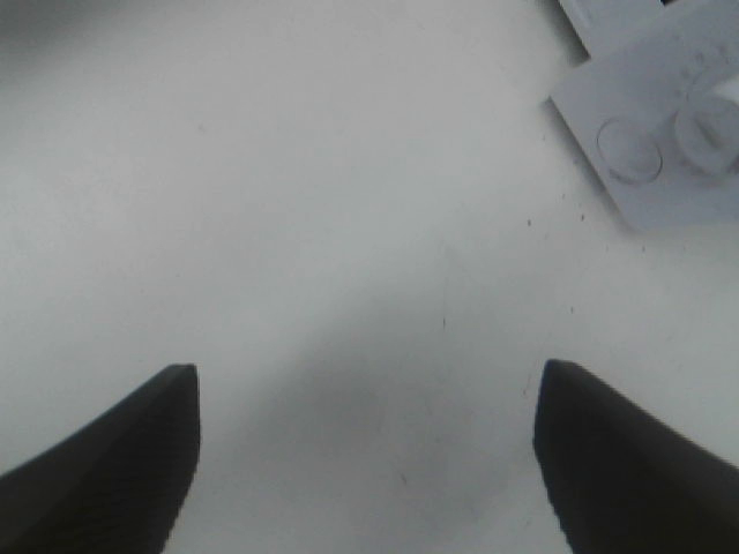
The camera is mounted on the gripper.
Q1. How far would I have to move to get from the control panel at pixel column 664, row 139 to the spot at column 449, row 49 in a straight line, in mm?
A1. About 118 millimeters, straight-line.

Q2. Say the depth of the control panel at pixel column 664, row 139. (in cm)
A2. Maybe 26.7 centimeters.

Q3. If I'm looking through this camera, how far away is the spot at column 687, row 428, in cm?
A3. That's 33.8 centimeters.

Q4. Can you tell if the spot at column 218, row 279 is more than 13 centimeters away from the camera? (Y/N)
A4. Y

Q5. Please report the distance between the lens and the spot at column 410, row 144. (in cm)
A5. 30.3 centimeters from the camera.

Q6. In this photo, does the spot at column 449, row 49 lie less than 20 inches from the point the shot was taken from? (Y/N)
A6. Y

